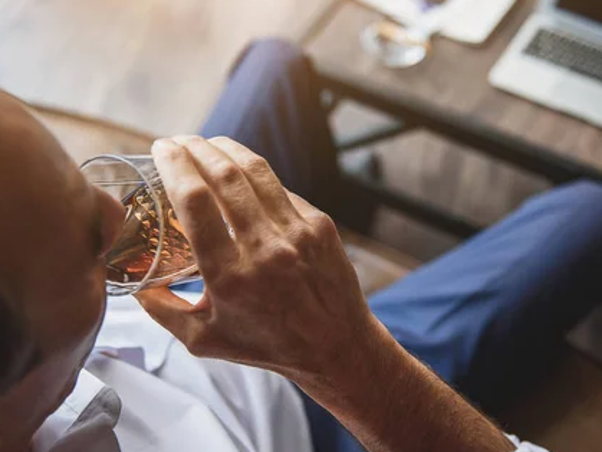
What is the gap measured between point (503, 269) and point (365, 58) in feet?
1.86

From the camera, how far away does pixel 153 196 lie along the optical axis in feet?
2.17

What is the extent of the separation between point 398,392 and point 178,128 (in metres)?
1.47

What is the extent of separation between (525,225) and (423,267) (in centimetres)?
18

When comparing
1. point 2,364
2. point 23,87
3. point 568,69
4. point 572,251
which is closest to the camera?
point 2,364

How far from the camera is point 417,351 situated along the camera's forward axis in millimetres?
1039

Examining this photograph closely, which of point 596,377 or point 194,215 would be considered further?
point 596,377

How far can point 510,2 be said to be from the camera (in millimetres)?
1493

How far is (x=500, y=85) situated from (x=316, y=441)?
0.74 m

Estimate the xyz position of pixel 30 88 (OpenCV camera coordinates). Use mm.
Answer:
(-772, -393, 2243)

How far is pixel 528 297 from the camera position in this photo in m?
1.04

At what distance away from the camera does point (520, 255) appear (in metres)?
1.07

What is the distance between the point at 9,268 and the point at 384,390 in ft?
1.30

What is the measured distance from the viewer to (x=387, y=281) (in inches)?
50.0

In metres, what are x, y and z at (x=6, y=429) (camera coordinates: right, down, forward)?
(-0.23, 0.16, 0.62)

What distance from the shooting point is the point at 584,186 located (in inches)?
46.4

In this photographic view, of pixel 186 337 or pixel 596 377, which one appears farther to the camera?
pixel 596 377

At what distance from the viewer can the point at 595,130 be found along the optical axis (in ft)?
4.35

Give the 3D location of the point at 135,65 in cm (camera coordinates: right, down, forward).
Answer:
(-48, -47, 228)

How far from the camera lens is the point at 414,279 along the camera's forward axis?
3.72 ft

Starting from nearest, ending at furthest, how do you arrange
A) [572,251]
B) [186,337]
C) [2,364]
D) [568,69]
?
[2,364] < [186,337] < [572,251] < [568,69]

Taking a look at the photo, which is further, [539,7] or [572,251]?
[539,7]

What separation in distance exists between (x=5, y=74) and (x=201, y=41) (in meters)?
0.57
